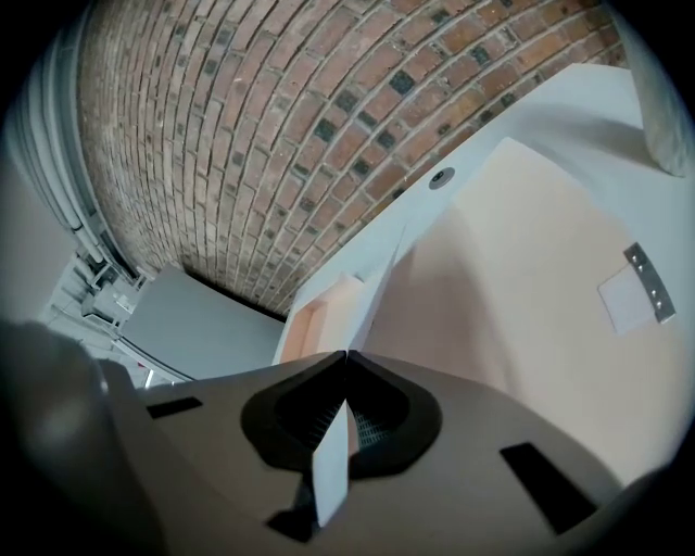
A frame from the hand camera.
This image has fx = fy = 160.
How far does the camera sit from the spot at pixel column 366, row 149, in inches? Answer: approximately 12.5 inches
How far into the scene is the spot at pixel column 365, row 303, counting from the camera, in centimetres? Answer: approximately 27.9 centimetres
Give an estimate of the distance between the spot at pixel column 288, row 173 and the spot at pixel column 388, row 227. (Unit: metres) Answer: approximately 0.295 metres
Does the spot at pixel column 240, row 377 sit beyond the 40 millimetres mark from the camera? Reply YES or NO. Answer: YES
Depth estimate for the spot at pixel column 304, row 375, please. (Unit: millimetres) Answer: approximately 73 millimetres
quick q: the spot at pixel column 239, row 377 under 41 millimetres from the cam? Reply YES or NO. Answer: NO
